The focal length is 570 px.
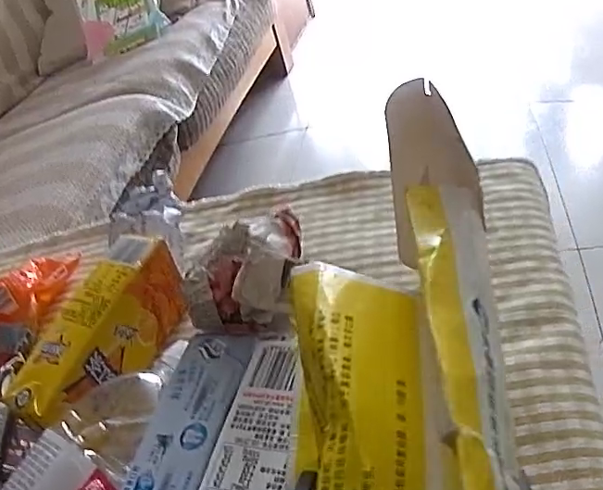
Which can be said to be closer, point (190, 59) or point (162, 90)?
point (162, 90)

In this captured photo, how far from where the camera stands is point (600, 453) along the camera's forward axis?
216 mm

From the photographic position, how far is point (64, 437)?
0.246m

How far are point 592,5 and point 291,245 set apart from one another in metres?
2.225

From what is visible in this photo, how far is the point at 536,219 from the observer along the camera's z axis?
0.344 metres

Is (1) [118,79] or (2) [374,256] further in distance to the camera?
(1) [118,79]

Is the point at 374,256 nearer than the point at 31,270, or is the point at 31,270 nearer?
the point at 374,256

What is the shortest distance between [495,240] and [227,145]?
1.336 m

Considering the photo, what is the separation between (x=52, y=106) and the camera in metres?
1.162

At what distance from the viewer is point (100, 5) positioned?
4.402ft

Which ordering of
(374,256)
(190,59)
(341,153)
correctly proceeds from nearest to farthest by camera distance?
(374,256)
(190,59)
(341,153)

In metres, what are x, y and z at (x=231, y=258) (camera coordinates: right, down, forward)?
(-0.035, 0.006, 0.281)

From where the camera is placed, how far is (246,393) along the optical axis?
23.5cm

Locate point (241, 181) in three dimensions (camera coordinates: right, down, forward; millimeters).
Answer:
(-152, -160, 1417)

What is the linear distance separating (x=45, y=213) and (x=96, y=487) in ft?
1.897

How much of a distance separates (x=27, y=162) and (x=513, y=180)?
82.4 cm

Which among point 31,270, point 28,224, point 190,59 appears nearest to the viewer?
point 31,270

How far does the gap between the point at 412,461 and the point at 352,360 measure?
26 mm

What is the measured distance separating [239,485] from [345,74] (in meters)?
1.730

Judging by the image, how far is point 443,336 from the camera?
97mm

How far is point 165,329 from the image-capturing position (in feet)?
1.161

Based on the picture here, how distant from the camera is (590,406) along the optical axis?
0.235m

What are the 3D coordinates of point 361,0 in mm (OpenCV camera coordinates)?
(234, -1160, 2512)
